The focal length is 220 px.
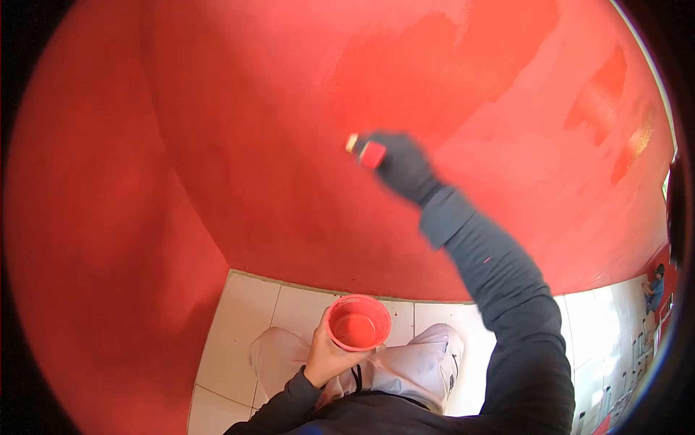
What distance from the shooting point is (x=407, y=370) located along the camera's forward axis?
0.46 metres

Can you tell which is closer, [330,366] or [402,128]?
[330,366]

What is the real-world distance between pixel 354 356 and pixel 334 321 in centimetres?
6.4

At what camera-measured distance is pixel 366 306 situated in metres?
0.32

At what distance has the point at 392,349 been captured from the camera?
52.9 cm

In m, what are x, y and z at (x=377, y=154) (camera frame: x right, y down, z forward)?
(0.041, -0.071, 0.265)

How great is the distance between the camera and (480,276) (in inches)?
10.06

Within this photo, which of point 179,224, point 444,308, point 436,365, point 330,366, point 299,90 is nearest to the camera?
point 330,366

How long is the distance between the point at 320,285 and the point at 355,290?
147 millimetres

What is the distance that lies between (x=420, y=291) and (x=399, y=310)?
0.440ft

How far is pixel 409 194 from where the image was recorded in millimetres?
301

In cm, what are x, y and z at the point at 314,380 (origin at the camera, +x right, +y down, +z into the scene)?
(-4.4, 24.9, 26.1)

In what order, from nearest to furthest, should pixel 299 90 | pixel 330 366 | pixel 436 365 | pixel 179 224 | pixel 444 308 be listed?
pixel 330 366 → pixel 299 90 → pixel 436 365 → pixel 179 224 → pixel 444 308

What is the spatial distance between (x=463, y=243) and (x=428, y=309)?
0.75 meters

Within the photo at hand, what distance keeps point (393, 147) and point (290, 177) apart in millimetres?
294

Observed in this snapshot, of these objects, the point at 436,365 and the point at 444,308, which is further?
the point at 444,308

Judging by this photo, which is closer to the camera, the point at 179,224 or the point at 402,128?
the point at 402,128

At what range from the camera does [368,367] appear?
46.7cm

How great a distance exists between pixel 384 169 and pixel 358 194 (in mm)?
206

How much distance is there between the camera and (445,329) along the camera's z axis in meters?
0.57

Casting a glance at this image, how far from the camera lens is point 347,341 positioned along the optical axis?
30.6cm

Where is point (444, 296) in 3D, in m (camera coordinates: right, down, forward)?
(0.438, 0.366, 0.856)

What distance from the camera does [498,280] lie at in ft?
0.76
